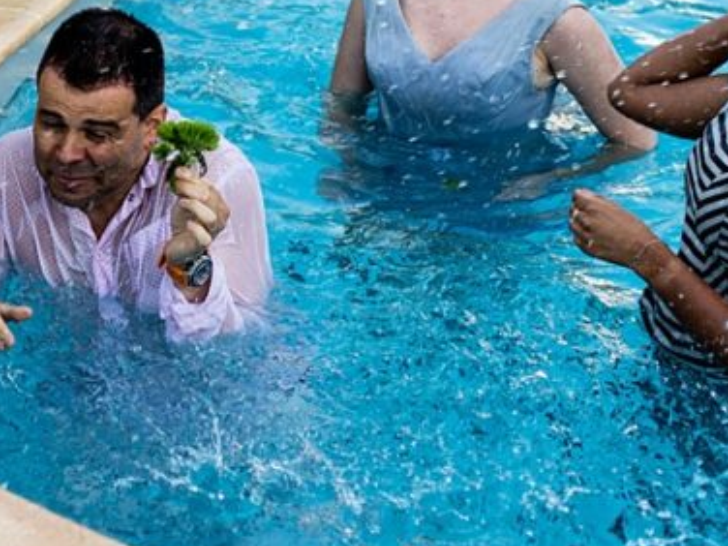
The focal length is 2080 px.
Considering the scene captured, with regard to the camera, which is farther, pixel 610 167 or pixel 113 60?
pixel 610 167

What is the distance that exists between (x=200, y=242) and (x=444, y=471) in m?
0.67

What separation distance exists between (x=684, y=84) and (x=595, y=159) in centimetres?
99

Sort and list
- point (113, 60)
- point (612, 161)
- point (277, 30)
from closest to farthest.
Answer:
point (113, 60) → point (612, 161) → point (277, 30)

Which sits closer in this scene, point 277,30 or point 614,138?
point 614,138

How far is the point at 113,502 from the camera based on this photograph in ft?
12.0

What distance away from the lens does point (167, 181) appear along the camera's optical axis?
367 cm

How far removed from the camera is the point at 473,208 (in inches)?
190

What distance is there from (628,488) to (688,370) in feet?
0.78

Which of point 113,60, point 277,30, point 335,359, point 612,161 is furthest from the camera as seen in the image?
point 277,30

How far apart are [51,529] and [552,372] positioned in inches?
53.9

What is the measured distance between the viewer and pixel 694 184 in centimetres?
364

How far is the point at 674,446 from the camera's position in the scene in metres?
3.84

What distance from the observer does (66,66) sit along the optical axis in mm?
3482

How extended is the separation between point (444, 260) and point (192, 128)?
1.12m

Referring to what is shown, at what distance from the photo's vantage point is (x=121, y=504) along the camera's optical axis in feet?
12.0

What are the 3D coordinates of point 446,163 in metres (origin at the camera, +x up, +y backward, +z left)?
(0.26, -4.93, -0.19)

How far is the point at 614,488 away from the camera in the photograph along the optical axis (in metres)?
3.80

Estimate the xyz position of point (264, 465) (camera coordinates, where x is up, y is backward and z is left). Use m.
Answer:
(-0.35, -3.78, 0.18)

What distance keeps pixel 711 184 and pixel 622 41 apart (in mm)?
2364

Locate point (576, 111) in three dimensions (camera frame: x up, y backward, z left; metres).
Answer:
(0.40, -5.19, -0.52)

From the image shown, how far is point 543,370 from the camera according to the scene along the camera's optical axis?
4.20 m
